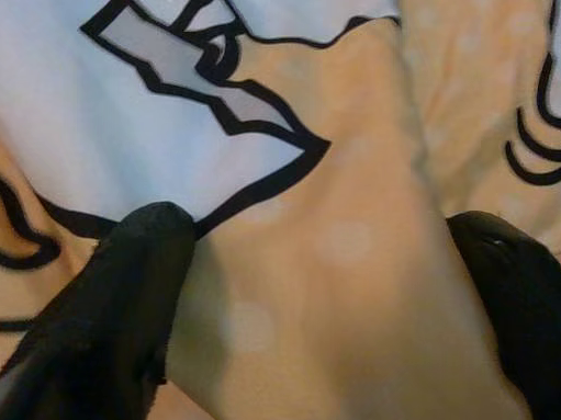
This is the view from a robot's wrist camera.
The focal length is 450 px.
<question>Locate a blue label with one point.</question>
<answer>Not found.</answer>
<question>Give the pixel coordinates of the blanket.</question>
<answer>(335, 260)</answer>
